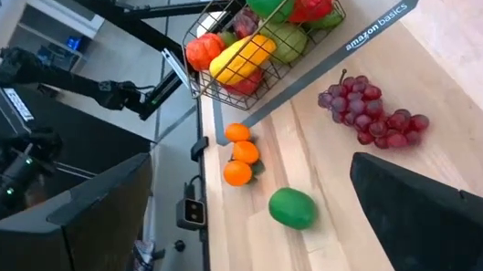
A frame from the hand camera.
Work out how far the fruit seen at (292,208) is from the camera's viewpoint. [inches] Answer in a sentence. Relative to the camera, the fruit seen at (292,208) sits at a depth of 14.1 inches.
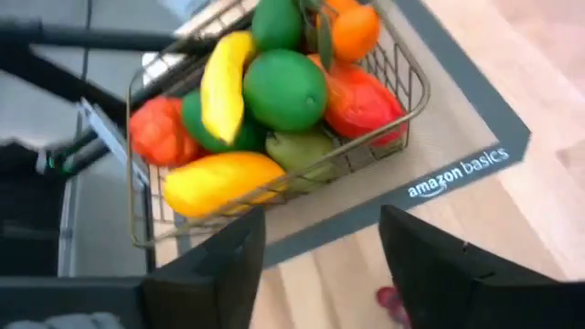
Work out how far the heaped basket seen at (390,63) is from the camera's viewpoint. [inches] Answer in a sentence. Relative to the camera, the heaped basket seen at (390,63) sits at a depth of 13.3 inches.
